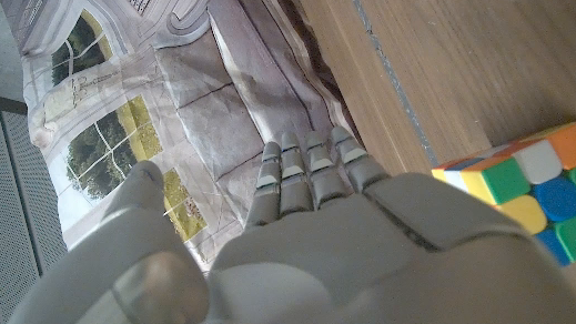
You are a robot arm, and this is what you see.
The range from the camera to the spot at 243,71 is 23.8 inches.
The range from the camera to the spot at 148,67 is 23.8 inches.
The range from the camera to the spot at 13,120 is 47.5 inches.
